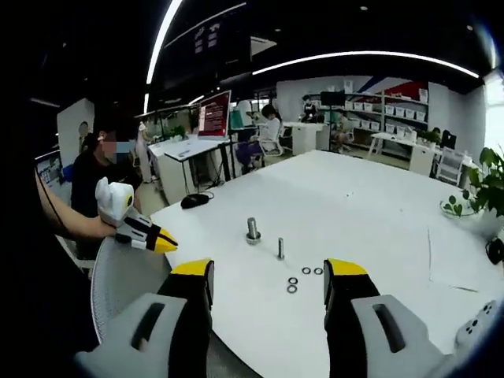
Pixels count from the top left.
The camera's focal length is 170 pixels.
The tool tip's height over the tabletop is 18.6cm.
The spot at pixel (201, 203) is 0.0cm above the tabletop.
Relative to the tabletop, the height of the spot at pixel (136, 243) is 11.7cm.
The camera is 29.1cm above the tabletop.
